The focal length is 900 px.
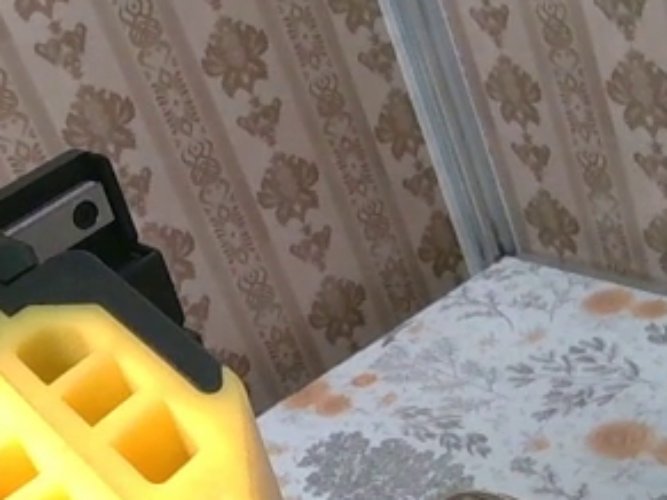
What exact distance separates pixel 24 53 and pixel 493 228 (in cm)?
50.4

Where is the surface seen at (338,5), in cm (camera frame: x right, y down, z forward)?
(0.2, -22.9, 85.5)

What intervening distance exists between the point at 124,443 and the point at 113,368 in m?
0.013

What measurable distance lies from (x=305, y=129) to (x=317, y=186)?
5.7 cm

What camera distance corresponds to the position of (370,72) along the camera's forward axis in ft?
2.906

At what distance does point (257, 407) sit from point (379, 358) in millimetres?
138

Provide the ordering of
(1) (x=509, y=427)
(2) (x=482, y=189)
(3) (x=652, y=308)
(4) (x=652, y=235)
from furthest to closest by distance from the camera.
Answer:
(2) (x=482, y=189), (4) (x=652, y=235), (3) (x=652, y=308), (1) (x=509, y=427)

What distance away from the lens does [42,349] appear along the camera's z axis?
134 mm

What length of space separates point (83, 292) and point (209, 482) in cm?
4.1

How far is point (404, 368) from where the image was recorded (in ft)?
2.640

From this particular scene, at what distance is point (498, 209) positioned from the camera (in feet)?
3.136

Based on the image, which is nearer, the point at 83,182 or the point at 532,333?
the point at 83,182

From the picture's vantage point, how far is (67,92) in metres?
0.737

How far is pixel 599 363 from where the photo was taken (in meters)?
0.722

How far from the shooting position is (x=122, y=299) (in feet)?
0.460

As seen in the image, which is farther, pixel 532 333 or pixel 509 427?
pixel 532 333

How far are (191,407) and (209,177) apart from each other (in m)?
0.704

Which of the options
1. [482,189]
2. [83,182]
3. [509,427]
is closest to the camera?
[83,182]

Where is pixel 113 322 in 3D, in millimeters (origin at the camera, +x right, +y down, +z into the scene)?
(-34, 11, 136)

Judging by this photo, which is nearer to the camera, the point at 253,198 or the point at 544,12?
the point at 544,12

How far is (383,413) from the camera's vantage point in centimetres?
75.3

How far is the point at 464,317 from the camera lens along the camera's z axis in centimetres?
84.8

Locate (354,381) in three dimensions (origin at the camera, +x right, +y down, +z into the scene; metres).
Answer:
(0.016, 0.118, 0.812)
